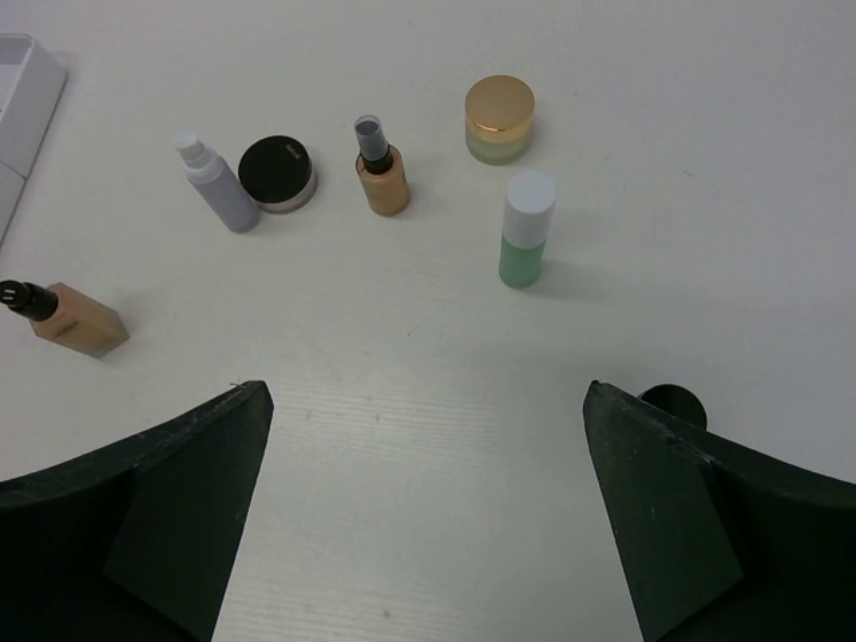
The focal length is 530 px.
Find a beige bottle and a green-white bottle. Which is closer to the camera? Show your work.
Beige bottle: at (63, 314), depth ≈ 37.0 cm
Green-white bottle: at (530, 197), depth ≈ 30.9 cm
Compare the depths: 30.9 < 37.0
Answer: green-white bottle
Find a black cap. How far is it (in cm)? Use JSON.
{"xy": [28, 300], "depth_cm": 34.9}
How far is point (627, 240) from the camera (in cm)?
41.9
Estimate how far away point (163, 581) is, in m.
0.092
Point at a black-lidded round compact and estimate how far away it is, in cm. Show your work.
Pixel: (277, 174)
Edge pixels: (261, 141), (295, 209)
Size in the image = √((295 - 261)² + (209 - 141)²) = 76 px
Physical size ≈ 6.6 cm
Depth = focal length · physical size / size in the image = 530 · 6.6 / 76 = 46.0 cm
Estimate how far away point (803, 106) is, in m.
0.443
